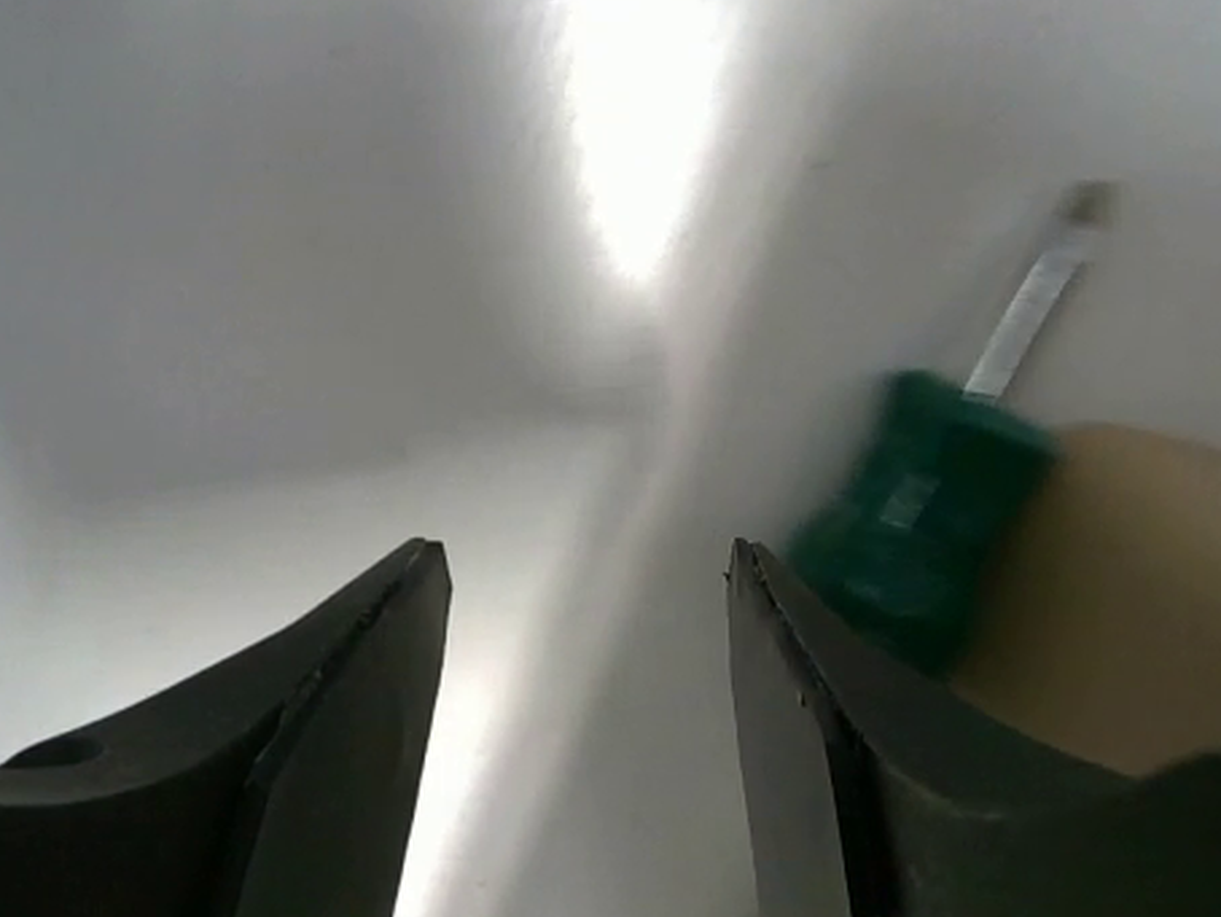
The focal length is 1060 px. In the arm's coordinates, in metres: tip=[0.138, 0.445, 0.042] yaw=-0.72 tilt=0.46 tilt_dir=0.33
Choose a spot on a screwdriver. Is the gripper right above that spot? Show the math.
Screwdriver: at (926, 506)
Where the gripper would land: (554, 477)
Offset right in the image: about 0.054 m
Offset up in the image: about 0.001 m
Image right, in the arm's axes = (cos(yaw), sin(yaw)) = (cos(-0.72), sin(-0.72)) = (0.752, -0.659)
Image up, in the arm's axes = (-sin(yaw), cos(yaw)) = (0.659, 0.752)
Move = offset right * image right + offset up * image up = 0.054 * (0.752, -0.659) + 0.001 * (0.659, 0.752) = (0.041, -0.035) m
New position = tip + move = (0.138, 0.445) + (0.041, -0.035) = (0.179, 0.410) m
Length of the move = sqrt(0.041^2 + (-0.035)^2) = 0.054 m
Lined up (within 0.02 m)? 0.054 >= 0.02, so no
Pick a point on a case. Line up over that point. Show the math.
Case: at (1168, 595)
Where the gripper would land: (554, 477)
Offset right in the image: about 0.079 m
Offset up in the image: about -0.002 m
Image right, in the arm's axes = (cos(yaw), sin(yaw)) = (cos(-0.72), sin(-0.72)) = (0.752, -0.659)
Image up, in the arm's axes = (-sin(yaw), cos(yaw)) = (0.659, 0.752)
Move = offset right * image right + offset up * image up = 0.079 * (0.752, -0.659) + (-0.002) * (0.659, 0.752) = (0.058, -0.054) m
New position = tip + move = (0.138, 0.445) + (0.058, -0.054) = (0.196, 0.391) m
Length of the move = sqrt(0.058^2 + (-0.054)^2) = 0.079 m
Lined up before the move (within 0.02 m)? 0.079 >= 0.02, so no
